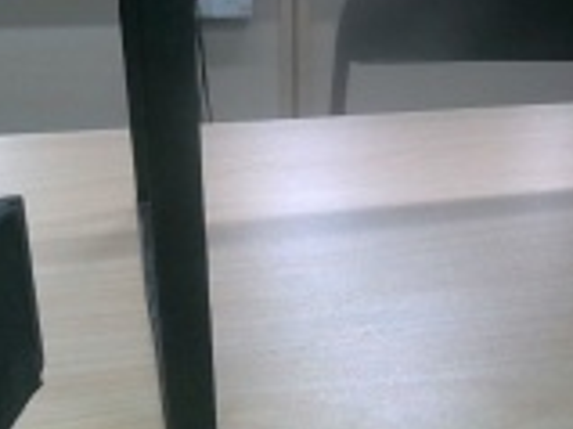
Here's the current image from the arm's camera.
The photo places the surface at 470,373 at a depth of 25 cm.
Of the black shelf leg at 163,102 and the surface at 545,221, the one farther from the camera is the surface at 545,221.
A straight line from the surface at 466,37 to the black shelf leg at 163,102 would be 87 cm long.
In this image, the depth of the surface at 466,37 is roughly 99 cm.
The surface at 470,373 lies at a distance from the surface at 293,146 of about 27 cm.
